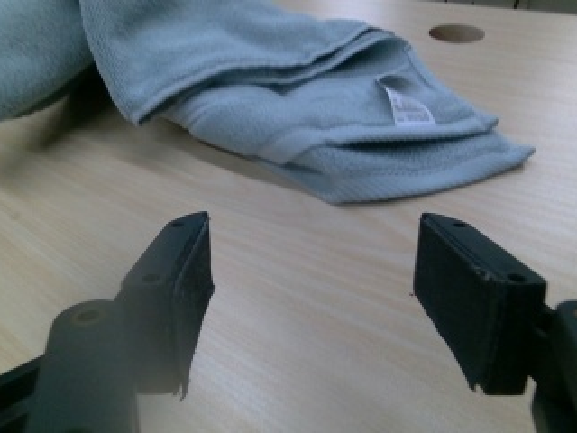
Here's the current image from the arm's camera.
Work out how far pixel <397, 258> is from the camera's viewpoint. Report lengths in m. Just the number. 0.183
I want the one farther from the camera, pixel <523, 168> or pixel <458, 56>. pixel <458, 56>
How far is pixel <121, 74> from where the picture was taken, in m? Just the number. 0.245
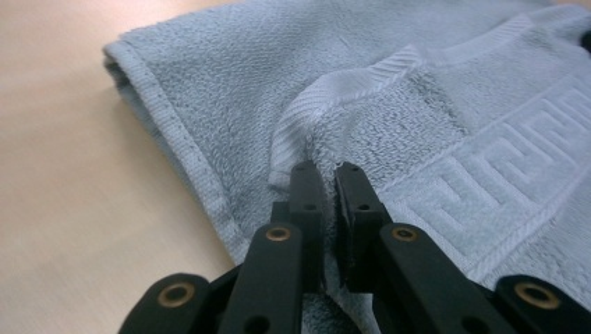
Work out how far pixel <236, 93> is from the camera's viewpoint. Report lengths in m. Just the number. 0.117
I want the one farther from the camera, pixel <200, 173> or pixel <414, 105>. pixel <414, 105>
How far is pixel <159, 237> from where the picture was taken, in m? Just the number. 0.100
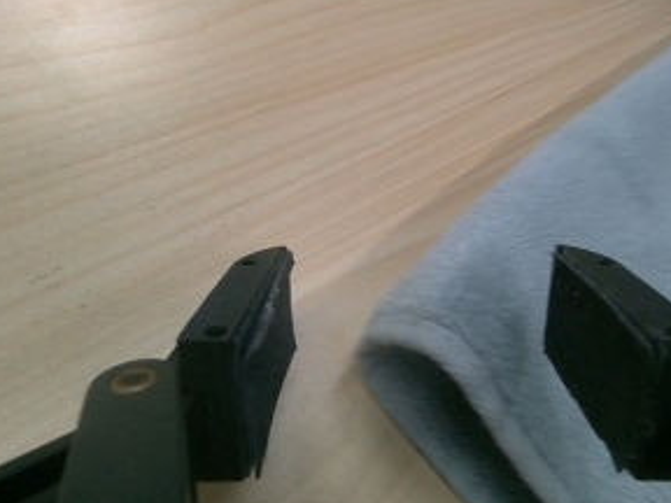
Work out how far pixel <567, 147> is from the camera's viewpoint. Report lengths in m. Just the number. 0.164
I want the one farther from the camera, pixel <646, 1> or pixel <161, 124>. pixel <646, 1>
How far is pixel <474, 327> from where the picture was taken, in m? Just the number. 0.105
